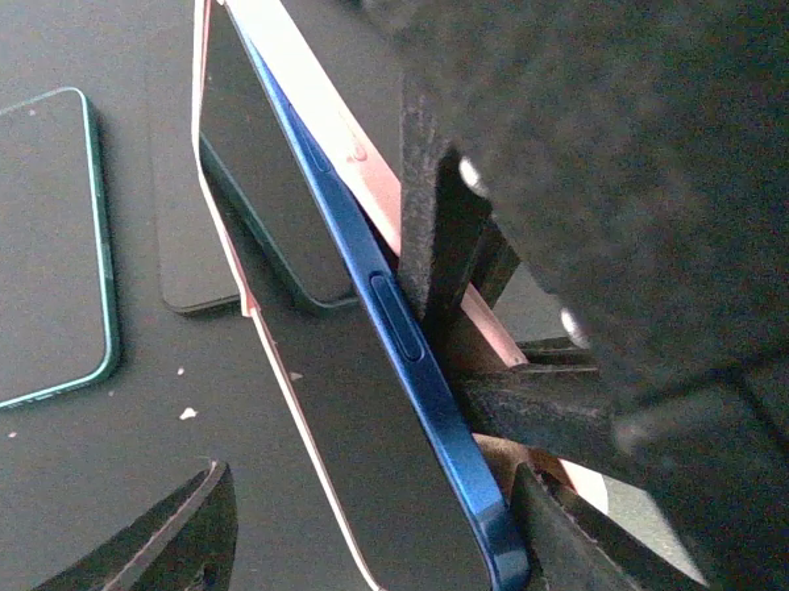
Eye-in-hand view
Q: Turn the picture upside down. Is the blue phone at pixel (501,575) now to the left or right of the dark phone at pixel (38,334)?
(1) right (2) left
A: (2)
Q: Would a small leftward shift of the gripper, as seen by the wrist camera, take it toward or away from the dark phone at pixel (38,334)?
(1) toward (2) away from
A: (1)
Q: If the dark phone at pixel (38,334) and the blue phone at pixel (501,575) swapped places, would the dark phone at pixel (38,334) end up farther from the camera than it is now?
(1) yes (2) no
A: (2)
